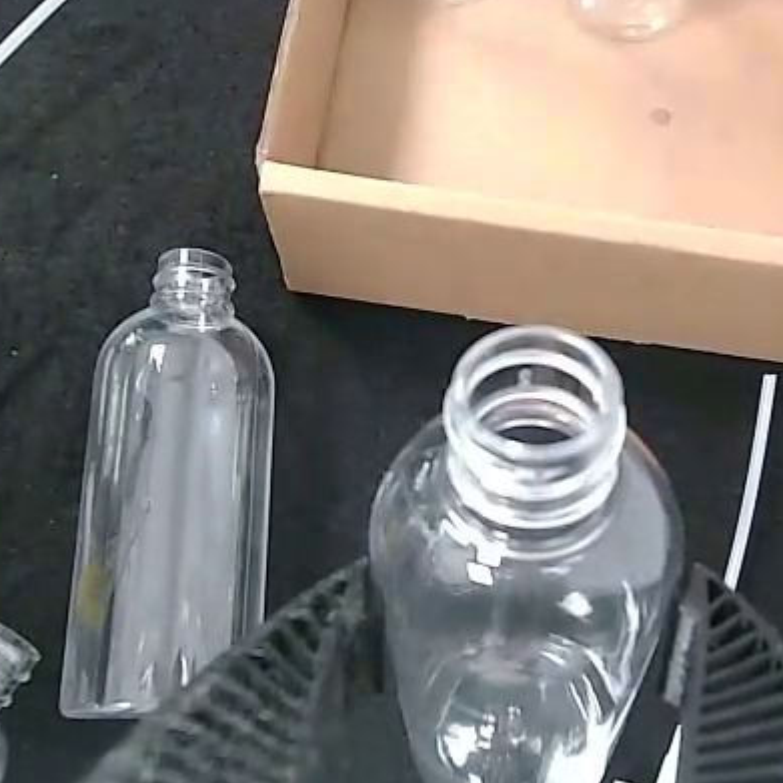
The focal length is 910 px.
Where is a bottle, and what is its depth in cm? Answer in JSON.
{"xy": [529, 527], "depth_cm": 10.9}
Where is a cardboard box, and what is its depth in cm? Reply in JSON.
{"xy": [707, 187], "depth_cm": 25.2}
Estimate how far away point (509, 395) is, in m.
0.112
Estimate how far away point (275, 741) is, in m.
0.098
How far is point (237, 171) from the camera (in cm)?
25.2
